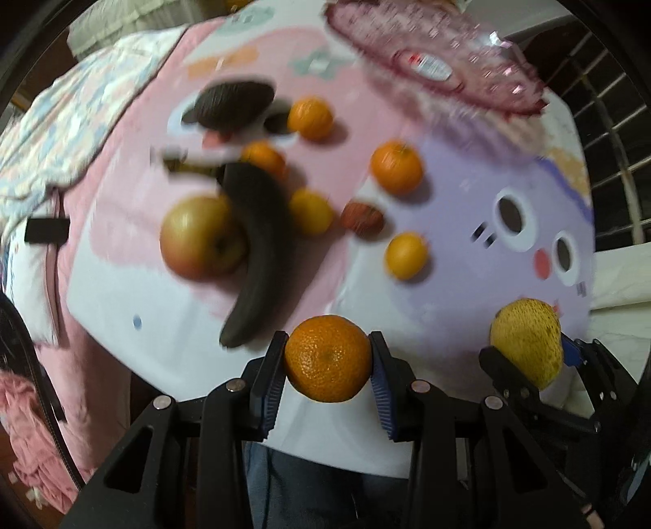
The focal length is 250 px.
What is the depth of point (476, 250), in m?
0.186
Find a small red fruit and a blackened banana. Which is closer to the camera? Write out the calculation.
Small red fruit: at (362, 218), depth ≈ 16.3 cm
Blackened banana: at (261, 244), depth ≈ 14.0 cm
Comparison: 14.0 < 16.3
Answer: blackened banana
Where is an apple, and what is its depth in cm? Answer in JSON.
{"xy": [199, 240], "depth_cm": 13.1}
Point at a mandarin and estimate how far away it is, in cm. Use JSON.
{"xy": [328, 358], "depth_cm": 9.4}
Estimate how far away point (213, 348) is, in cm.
18.2
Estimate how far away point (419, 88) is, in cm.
20.1
